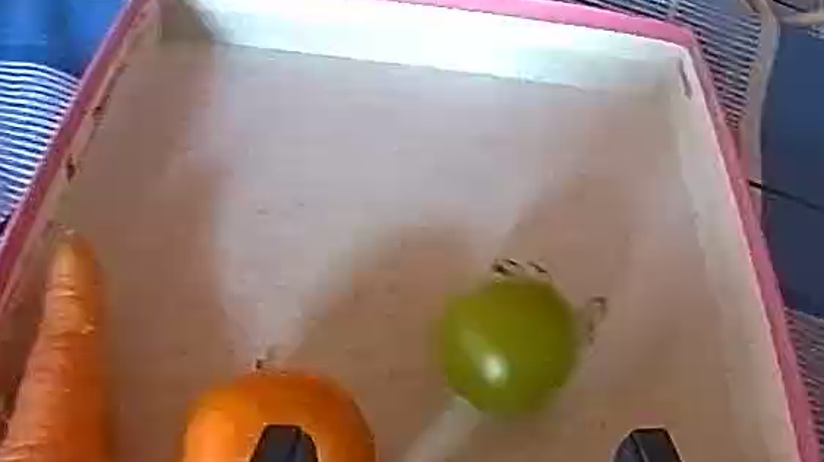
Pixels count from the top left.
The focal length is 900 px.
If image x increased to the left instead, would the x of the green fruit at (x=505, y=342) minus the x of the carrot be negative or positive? Negative
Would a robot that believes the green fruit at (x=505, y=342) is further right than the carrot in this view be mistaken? No
